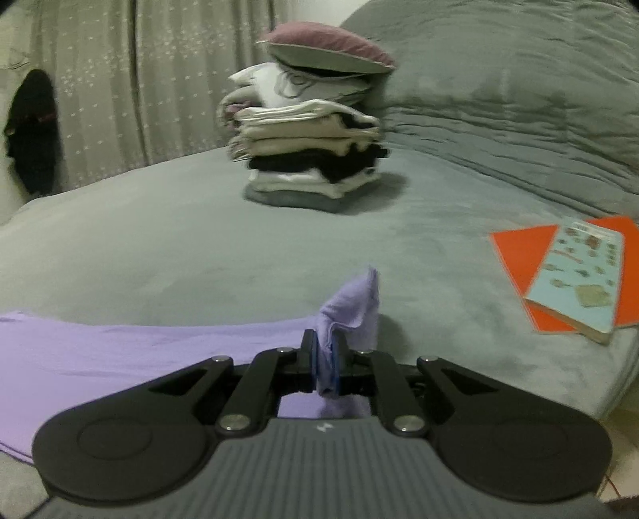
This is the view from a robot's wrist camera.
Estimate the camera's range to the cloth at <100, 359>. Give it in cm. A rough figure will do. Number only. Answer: 18
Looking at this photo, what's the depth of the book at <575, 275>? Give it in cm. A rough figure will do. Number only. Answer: 20
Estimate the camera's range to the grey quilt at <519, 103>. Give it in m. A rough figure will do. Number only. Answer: 0.39
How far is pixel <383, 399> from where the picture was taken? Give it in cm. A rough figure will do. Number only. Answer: 6
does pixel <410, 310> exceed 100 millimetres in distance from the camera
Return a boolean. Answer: True
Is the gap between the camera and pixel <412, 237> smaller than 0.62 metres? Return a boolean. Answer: True
